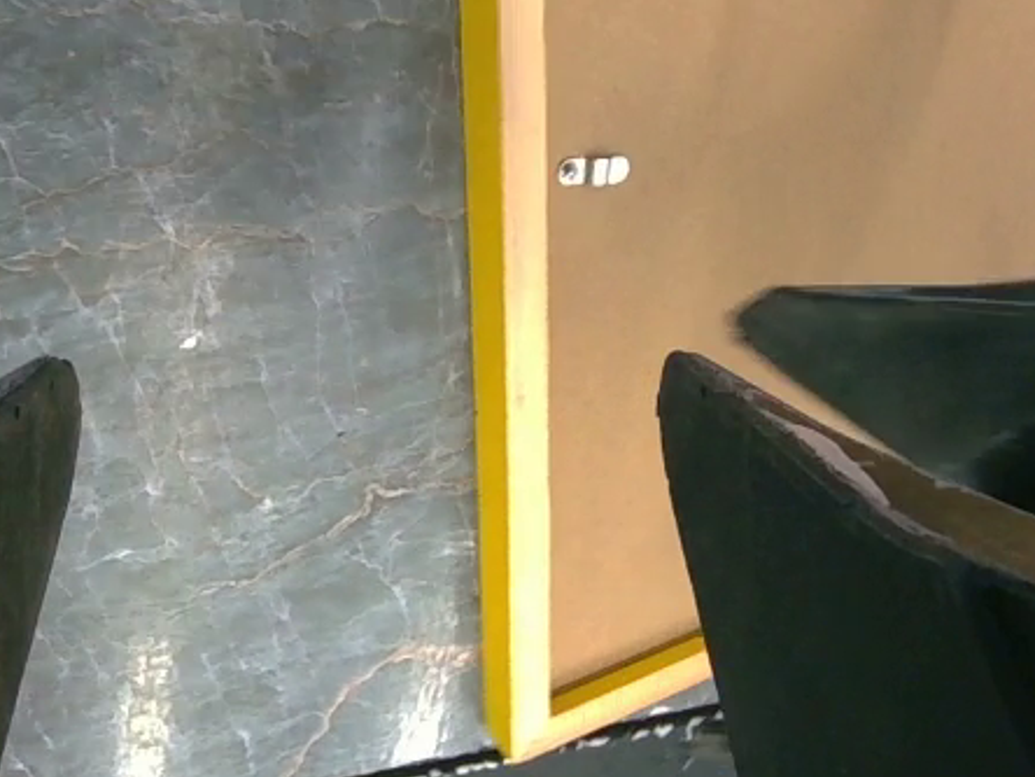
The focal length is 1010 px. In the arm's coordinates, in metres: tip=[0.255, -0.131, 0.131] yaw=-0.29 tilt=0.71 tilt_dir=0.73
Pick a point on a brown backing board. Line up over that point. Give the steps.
Brown backing board: pixel (933, 52)
Going straight down, the gripper lands at: (168, 201)
Error right in the picture ≈ 0.269 m
Error up in the picture ≈ 0.026 m
Picture right, in the arm's axes = (cos(yaw), sin(yaw)) = (cos(-0.29), sin(-0.29)) = (0.958, -0.286)
Picture up, in the arm's axes = (-sin(yaw), cos(yaw)) = (0.286, 0.958)
Move = error right × picture right + error up × picture up = 0.269 × (0.958, -0.286) + 0.026 × (0.286, 0.958) = (0.265, -0.052) m
Target = tip + move = (0.255, -0.131) + (0.265, -0.052) = (0.520, -0.183) m
Distance to move = √(0.265² + (-0.052)²) = 0.270 m
Lined up to begin with (within 0.02 m)? 0.270 ≥ 0.02, so no
